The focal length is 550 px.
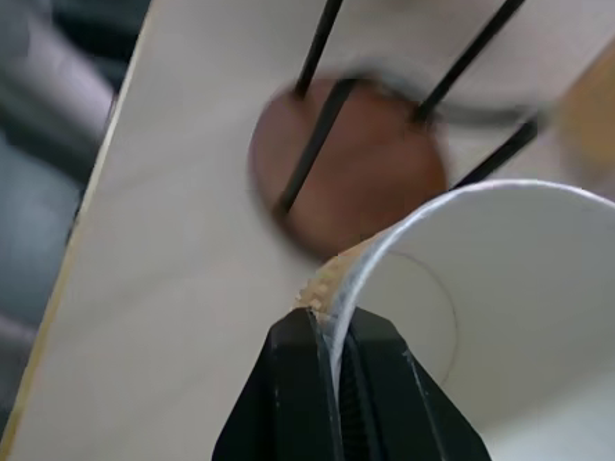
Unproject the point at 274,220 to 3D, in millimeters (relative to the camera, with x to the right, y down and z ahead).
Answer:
(-16, -5, 263)

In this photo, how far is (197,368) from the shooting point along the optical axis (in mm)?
240

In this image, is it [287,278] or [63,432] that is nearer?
[63,432]

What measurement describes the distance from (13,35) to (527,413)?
0.420m

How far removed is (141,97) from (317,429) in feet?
0.799

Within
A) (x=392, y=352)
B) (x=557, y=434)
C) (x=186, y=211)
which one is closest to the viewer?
(x=392, y=352)

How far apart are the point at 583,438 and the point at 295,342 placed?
0.073m

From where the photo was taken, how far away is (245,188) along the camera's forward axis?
0.889 feet

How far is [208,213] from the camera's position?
263 mm

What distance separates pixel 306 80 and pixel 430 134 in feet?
0.235

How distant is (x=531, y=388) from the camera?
0.129 m

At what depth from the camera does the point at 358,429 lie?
67mm

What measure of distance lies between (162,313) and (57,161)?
1.020 ft

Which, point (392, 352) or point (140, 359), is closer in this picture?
point (392, 352)

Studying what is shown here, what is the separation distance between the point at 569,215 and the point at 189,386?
0.188 metres

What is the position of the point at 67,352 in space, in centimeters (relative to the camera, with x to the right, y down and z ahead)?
(-10.4, 5.3, 22.8)

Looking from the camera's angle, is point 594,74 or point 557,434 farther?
point 594,74

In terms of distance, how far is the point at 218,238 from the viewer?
26.1 cm

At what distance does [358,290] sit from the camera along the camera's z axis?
0.080 meters

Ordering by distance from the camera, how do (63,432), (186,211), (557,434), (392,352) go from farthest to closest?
1. (186,211)
2. (63,432)
3. (557,434)
4. (392,352)

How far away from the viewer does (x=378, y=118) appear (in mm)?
293

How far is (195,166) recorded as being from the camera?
0.269m

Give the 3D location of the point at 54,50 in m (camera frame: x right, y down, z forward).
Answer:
(-0.200, -0.143, 0.425)
